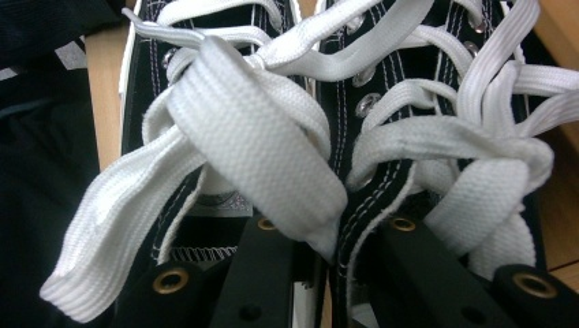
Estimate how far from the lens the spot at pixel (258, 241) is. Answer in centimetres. about 7.1 centimeters
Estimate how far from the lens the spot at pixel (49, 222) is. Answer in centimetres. about 31.9 centimeters
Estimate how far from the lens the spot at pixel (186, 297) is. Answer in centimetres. about 5.5 centimeters
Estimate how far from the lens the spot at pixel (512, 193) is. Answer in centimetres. about 7.0 centimeters
